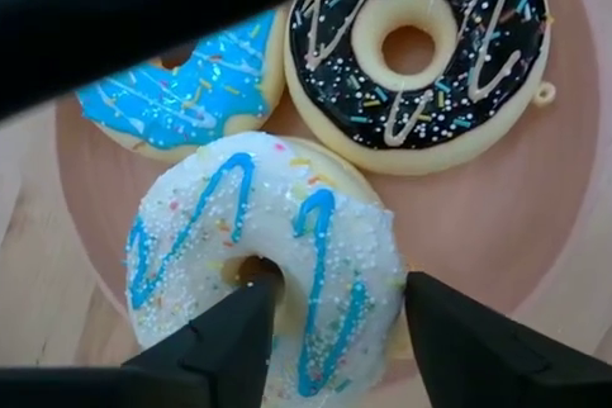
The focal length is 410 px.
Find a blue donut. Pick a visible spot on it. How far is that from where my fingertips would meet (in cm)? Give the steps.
Where the fingertips would meet: pixel (344, 294), depth ≈ 11.0 cm
Blue donut: pixel (183, 91), depth ≈ 13.8 cm
Forward = object depth − fingertip depth = 13.8 − 11.0 = 2.8 cm
Right of the fingertips ≈ -5.2 cm
Down from the fingertips ≈ -6.3 cm
Straight-line distance = √(forward² + right² + down²) = √(2.8² + (-5.2)² + (-6.3)²) = 8.6 cm
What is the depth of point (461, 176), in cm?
15.3
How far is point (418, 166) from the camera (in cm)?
12.8
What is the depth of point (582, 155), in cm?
14.4
